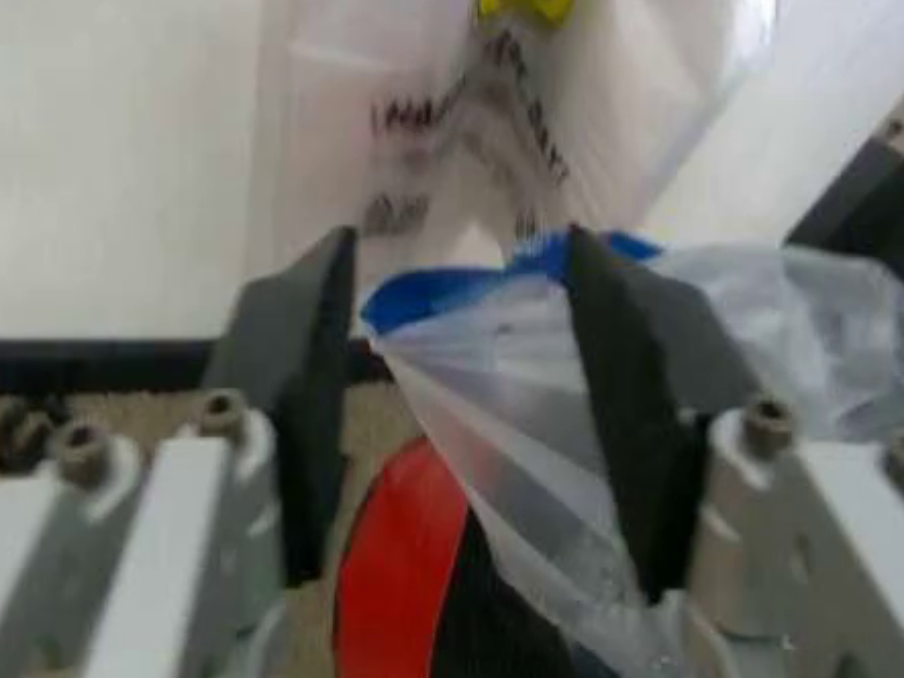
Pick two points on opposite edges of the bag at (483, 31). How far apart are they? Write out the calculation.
Physical size ≈ 23.8 cm
Opposite edges: (289, 29), (767, 36)
Size in the image = sqrt((767 - 289)^2 + (36 - 29)^2) = 478 px
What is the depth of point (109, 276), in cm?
48.1
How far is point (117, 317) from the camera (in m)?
0.509
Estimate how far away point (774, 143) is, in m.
0.631
